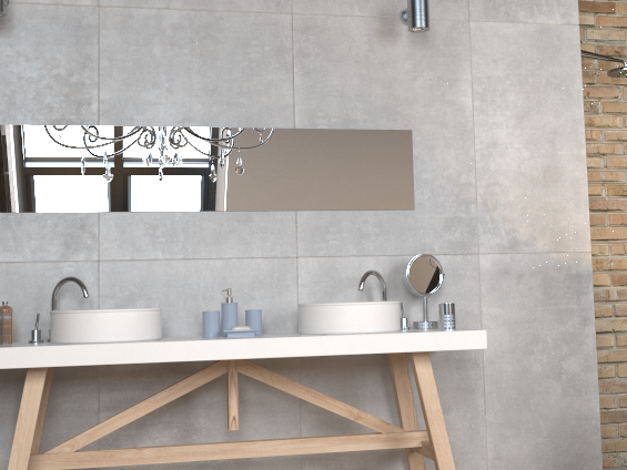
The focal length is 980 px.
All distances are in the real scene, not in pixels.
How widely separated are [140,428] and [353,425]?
0.93 m

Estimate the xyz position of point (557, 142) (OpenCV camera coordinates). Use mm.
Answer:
(1189, -451, 4727)

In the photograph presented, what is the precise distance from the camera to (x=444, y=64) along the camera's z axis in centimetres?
465

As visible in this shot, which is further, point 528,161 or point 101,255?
point 528,161

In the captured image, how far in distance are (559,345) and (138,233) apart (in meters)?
2.03

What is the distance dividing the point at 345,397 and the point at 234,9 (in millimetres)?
1836

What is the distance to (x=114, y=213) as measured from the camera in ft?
14.2

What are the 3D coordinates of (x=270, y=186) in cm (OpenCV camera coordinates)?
(-19, -22, 446)

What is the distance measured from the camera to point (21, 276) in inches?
167

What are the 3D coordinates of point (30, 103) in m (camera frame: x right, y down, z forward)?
(-1.22, -0.57, 4.31)

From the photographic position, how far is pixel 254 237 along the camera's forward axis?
4.43 m

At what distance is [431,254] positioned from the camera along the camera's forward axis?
15.0 feet

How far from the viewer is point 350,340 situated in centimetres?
390

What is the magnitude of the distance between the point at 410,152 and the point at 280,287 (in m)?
0.88

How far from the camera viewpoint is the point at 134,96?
4.38 metres

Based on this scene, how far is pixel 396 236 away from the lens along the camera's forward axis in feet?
14.9

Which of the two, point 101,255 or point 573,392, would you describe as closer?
point 101,255

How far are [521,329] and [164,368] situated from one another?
1655mm

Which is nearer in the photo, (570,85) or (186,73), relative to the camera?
(186,73)

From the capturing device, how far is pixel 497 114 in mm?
4683

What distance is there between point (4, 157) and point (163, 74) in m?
0.77
